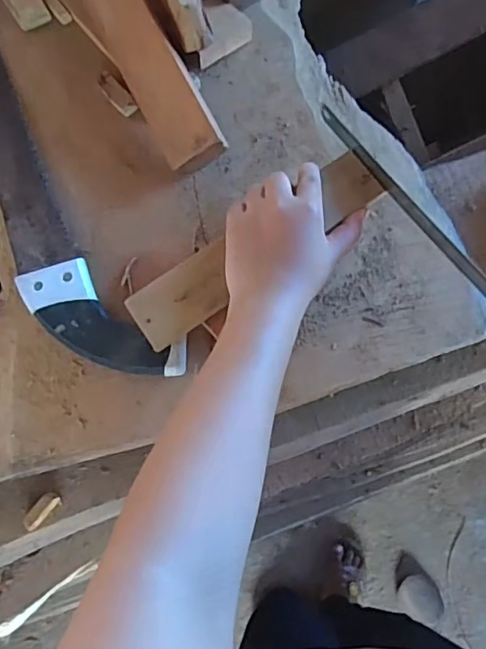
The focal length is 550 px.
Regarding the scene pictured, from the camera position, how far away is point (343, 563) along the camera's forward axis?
45.23 inches

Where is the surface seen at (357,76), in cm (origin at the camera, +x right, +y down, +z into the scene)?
(13.5, -29.3, 64.4)

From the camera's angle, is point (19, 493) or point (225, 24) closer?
point (225, 24)

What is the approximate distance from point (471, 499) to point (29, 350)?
1.087 meters

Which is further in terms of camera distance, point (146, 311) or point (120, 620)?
point (146, 311)

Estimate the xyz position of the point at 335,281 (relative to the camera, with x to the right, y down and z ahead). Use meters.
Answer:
(0.080, -0.037, 0.469)

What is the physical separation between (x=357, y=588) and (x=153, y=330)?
3.113 feet

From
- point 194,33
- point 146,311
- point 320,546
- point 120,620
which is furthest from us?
point 320,546

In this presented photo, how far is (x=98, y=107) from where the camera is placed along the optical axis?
0.547m

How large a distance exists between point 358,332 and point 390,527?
0.921m

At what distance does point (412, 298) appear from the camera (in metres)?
0.455

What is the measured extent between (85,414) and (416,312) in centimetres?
28.8

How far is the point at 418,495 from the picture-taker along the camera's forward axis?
3.976 feet

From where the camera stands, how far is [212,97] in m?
0.529

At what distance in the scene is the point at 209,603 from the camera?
0.855ft

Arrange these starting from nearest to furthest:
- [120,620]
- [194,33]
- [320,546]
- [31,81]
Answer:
[120,620]
[194,33]
[31,81]
[320,546]

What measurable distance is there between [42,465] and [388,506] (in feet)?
3.142

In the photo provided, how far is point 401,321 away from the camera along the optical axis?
45.2cm

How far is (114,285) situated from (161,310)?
0.082 metres

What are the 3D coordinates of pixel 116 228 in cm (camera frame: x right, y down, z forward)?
(-11.5, -8.7, 50.6)

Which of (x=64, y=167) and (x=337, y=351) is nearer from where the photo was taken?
(x=337, y=351)

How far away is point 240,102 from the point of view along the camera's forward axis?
1.734 feet

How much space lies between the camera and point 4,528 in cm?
58.1
